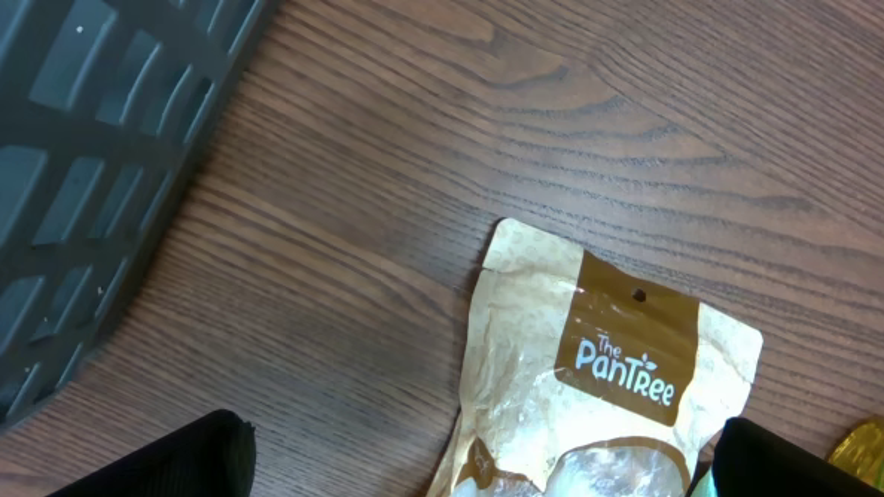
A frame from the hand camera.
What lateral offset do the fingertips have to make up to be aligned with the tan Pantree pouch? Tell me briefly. About 60mm right.
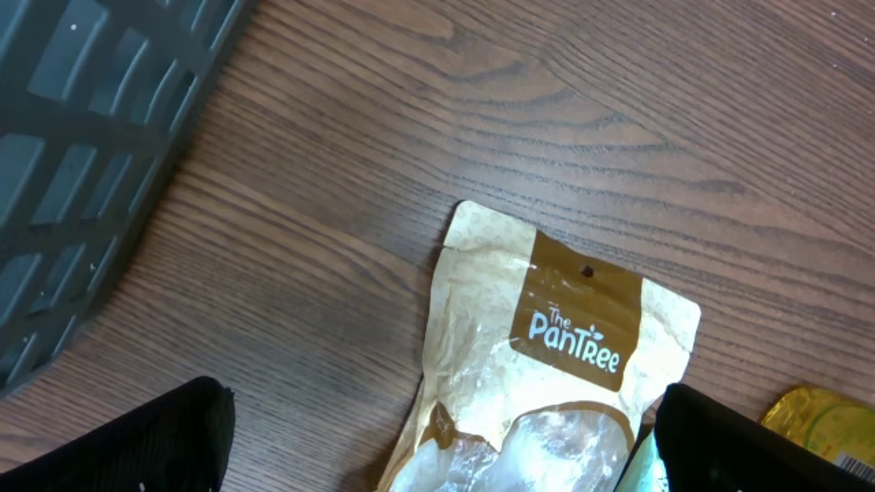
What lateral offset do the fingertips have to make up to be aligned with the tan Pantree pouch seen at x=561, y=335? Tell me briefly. About 60mm right.
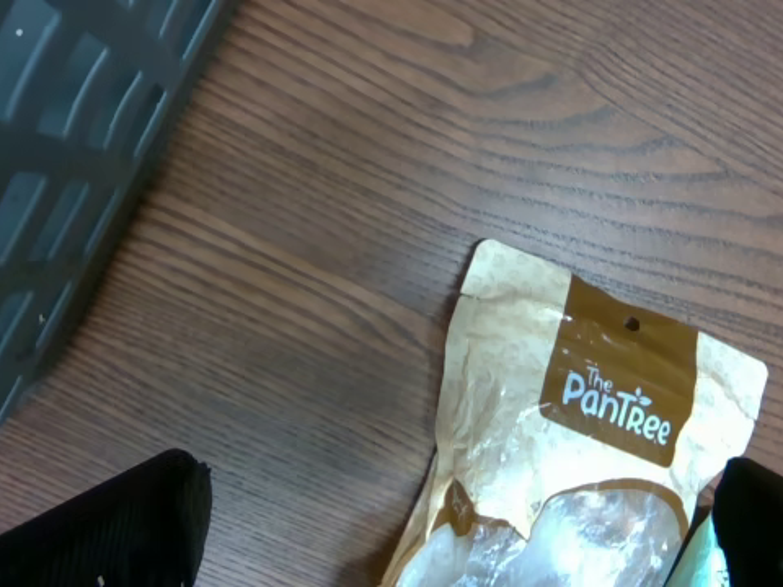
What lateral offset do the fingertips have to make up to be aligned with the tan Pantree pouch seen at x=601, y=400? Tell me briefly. About 60mm right.
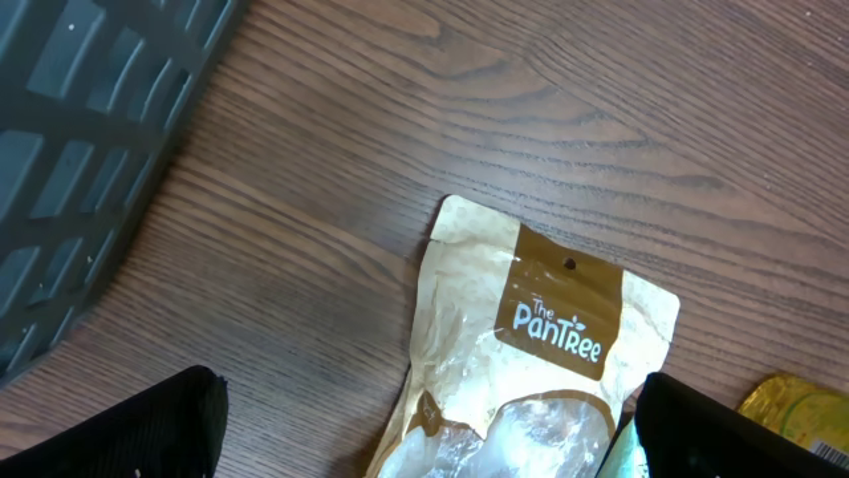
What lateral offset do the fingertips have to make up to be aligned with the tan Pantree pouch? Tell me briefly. About 60mm right.
